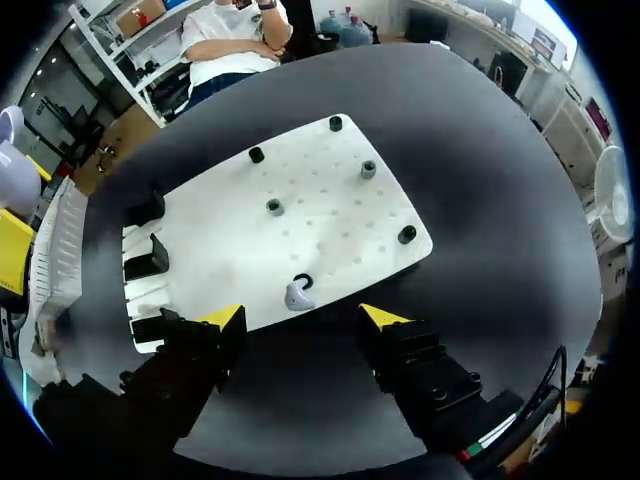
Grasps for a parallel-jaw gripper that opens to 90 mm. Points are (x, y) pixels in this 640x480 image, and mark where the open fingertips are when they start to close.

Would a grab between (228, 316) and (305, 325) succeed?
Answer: No

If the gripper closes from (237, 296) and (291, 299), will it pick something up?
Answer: No

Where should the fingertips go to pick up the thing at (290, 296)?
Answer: [[272, 300], [338, 292]]

